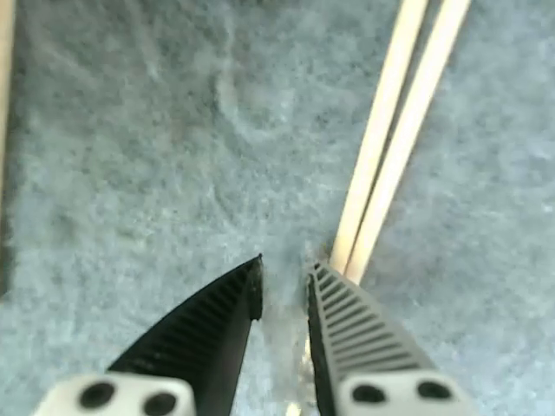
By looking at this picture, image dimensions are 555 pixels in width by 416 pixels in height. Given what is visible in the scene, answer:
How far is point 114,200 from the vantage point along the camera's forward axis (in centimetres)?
11.9

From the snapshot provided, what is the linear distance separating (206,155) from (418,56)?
62 millimetres

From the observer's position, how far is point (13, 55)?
9.8 cm

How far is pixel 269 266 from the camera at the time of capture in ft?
0.43

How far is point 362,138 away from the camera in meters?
0.11

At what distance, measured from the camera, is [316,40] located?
0.323 ft

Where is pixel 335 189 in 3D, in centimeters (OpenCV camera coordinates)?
(1.7, -0.6, 11.9)

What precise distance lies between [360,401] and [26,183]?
0.11 metres

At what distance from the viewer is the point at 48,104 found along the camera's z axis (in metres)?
0.10

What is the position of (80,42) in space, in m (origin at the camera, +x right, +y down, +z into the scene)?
(-0.049, -0.041, 0.097)

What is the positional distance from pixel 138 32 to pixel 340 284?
0.09 metres

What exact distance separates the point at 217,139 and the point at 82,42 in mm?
40

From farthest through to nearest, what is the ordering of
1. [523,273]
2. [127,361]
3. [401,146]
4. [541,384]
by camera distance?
[541,384] → [523,273] → [401,146] → [127,361]

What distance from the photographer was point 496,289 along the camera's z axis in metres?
0.14

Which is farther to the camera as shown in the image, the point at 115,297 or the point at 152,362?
the point at 115,297

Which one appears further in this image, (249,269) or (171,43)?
(249,269)

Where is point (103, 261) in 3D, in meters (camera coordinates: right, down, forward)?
(-0.057, 0.017, 0.129)

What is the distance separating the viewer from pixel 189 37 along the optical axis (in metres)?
0.10

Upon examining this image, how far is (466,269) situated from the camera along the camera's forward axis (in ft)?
0.44

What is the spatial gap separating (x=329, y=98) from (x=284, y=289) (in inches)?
2.61

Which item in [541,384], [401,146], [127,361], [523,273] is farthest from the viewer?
[541,384]

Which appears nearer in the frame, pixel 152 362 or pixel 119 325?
pixel 152 362

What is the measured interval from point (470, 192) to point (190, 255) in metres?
0.09
